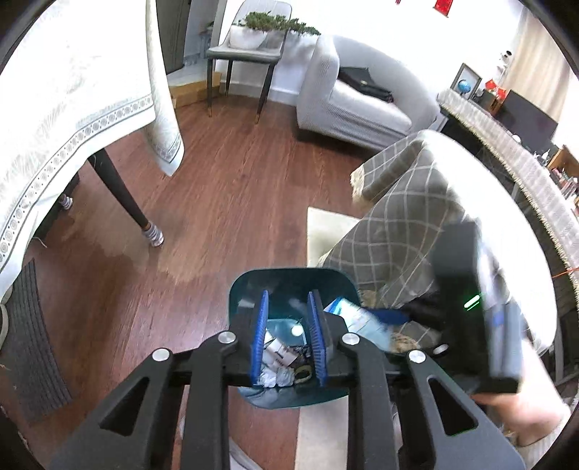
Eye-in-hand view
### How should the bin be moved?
Keep it upright so nothing spills.

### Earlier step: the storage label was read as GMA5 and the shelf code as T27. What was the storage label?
GMA5

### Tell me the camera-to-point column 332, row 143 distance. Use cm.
124.4 centimeters

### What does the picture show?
A gripper is held over a dark bin with some items in it, on a wooden floor in a room with cloth-covered tables and chairs.

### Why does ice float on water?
Ice is less dense than liquid water.

